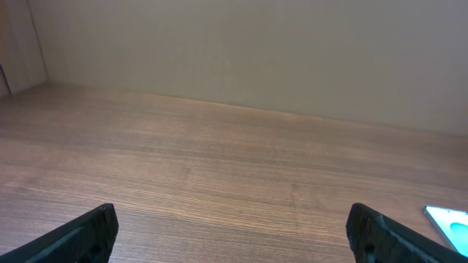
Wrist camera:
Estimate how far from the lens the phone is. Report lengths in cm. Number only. 33.9
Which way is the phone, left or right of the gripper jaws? right
